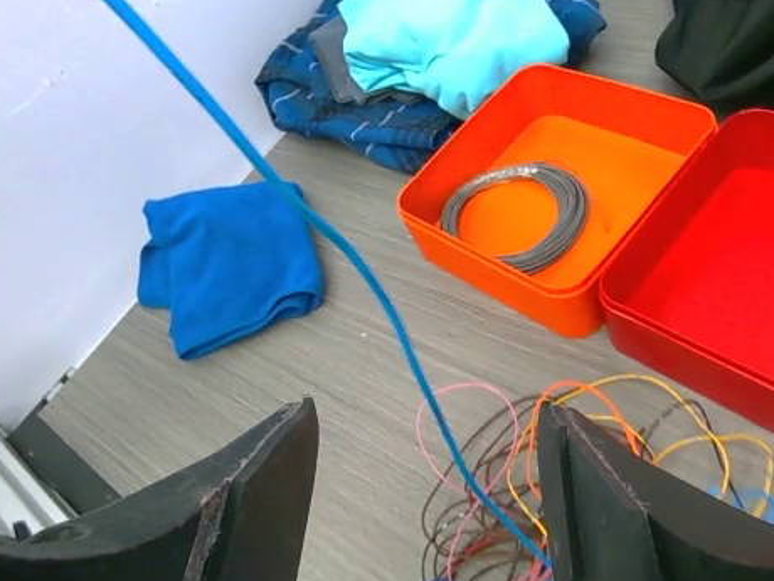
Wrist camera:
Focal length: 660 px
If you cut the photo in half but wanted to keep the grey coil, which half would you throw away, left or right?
Left
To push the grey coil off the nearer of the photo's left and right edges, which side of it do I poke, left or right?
Left
